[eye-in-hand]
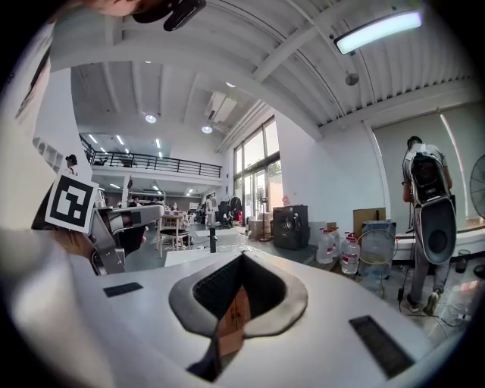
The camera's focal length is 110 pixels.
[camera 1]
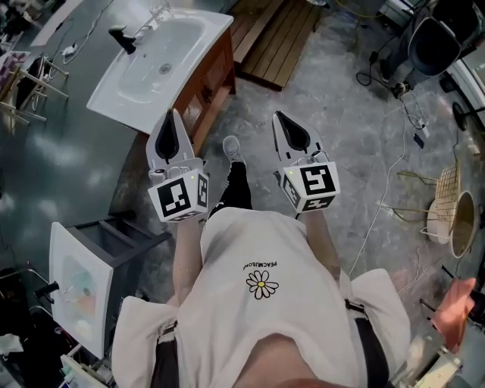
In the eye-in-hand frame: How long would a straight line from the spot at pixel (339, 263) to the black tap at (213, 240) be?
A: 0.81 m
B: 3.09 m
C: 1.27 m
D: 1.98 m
D
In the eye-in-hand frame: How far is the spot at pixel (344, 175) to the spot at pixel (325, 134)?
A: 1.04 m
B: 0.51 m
A
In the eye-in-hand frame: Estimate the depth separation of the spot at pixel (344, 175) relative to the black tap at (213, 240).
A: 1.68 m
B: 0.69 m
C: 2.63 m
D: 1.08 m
D
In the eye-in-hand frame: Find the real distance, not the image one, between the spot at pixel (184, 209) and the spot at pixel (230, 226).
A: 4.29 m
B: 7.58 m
A
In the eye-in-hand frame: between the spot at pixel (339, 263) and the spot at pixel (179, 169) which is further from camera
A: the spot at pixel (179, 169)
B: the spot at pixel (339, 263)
A
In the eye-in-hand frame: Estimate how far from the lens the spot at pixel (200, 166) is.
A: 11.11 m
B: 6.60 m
B
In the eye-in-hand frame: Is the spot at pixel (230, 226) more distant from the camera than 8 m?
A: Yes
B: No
B
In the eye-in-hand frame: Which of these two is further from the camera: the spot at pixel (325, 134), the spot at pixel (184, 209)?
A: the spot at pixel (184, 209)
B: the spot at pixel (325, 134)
A
